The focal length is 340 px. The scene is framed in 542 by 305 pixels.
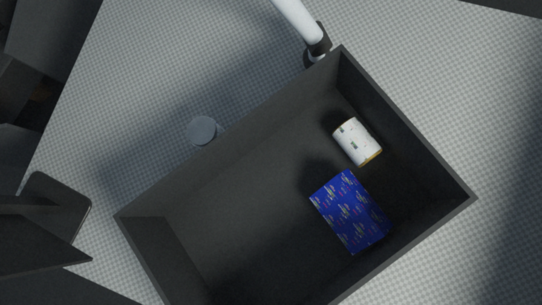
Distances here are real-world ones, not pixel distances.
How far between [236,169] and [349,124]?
1.047 feet

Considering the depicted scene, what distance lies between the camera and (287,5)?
619mm

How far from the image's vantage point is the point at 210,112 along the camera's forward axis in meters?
0.96

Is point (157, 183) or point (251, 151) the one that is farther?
point (251, 151)

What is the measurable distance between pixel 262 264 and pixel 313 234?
0.15 metres

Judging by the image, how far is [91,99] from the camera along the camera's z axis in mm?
1023

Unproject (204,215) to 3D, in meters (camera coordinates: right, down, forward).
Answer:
(-0.178, 0.168, 0.913)

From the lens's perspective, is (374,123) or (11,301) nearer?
(374,123)

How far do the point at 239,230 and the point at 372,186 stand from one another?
360 millimetres

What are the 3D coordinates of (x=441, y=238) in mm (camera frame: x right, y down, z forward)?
(411, 208, 828)

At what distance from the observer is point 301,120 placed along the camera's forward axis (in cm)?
92.3

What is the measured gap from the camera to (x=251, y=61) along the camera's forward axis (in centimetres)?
97.6

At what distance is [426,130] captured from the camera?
87.7cm

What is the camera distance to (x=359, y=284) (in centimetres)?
63.1

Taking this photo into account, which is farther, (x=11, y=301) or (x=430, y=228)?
(x=11, y=301)

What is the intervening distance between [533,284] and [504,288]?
65mm

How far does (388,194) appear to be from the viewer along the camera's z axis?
0.86 m
